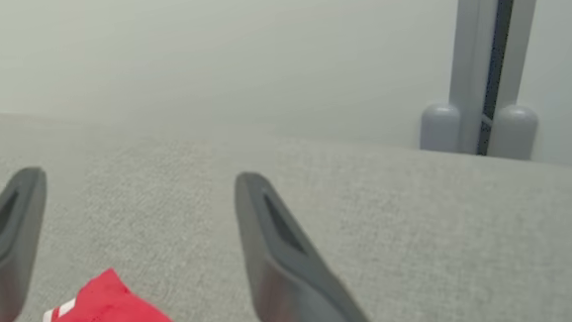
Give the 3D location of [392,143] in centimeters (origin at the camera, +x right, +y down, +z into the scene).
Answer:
(12.9, -2.3, 67.7)

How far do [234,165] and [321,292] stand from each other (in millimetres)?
275

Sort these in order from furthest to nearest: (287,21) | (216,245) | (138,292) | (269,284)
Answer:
(287,21), (216,245), (138,292), (269,284)

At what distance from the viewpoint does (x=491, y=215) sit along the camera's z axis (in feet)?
0.961

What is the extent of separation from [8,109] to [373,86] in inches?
29.74

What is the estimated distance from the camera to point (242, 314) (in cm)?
23.4

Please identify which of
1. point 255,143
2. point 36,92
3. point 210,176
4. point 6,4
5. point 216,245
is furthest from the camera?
point 36,92

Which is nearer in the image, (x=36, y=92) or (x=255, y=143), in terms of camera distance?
(x=255, y=143)

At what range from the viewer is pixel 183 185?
332 millimetres

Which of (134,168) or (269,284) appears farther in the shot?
(134,168)

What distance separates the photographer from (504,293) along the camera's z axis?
24.4 cm

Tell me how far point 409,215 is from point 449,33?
1.136ft

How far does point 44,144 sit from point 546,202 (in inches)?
14.32

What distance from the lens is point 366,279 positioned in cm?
25.3

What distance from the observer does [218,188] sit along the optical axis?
0.325m

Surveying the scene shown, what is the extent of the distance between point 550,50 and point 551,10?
4.2cm

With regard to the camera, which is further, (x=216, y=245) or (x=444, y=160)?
(x=444, y=160)

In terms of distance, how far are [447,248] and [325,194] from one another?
74mm

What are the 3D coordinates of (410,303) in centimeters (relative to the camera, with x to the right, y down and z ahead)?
(5.3, 6.4, 24.0)

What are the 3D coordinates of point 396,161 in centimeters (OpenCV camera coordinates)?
(6.9, 0.0, 35.2)

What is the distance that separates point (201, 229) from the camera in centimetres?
29.0

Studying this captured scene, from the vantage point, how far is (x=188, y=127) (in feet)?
2.582

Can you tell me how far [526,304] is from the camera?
0.785 ft
